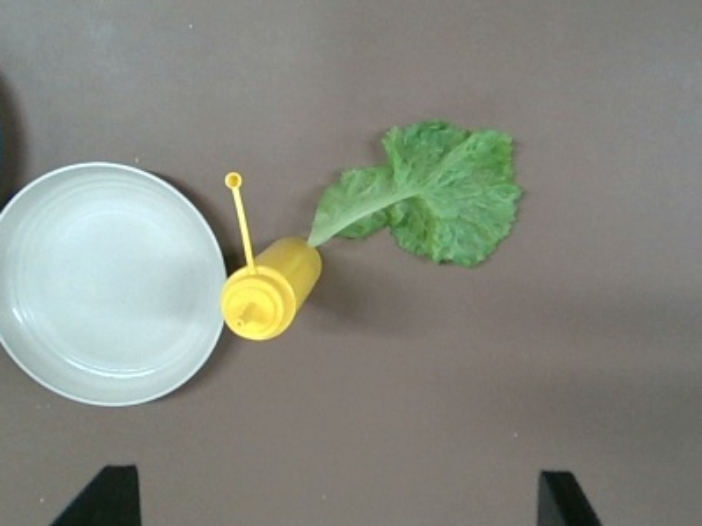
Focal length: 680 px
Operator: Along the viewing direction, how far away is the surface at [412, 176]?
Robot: About 52.8 centimeters
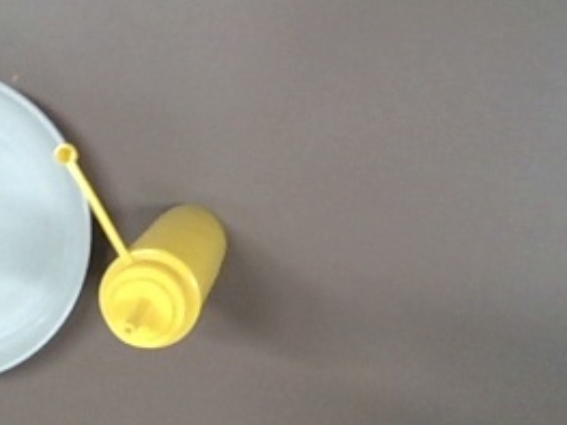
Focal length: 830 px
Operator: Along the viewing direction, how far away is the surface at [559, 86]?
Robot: About 50.1 centimeters
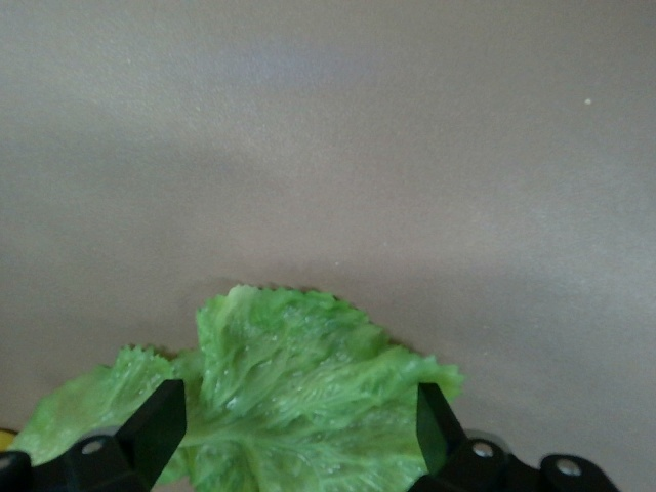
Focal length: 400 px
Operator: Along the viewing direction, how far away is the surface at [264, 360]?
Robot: About 14.9 centimeters
